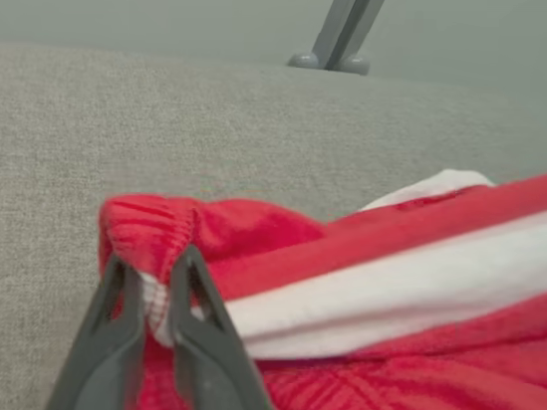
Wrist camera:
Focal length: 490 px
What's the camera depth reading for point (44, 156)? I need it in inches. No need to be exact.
7 inches
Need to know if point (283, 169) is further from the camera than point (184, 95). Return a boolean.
false
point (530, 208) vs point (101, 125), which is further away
point (101, 125)
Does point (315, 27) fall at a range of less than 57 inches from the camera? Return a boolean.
true
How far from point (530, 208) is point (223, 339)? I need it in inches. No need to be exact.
4 inches
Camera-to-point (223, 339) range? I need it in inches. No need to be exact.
3 inches
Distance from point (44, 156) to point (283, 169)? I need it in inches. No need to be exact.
4 inches
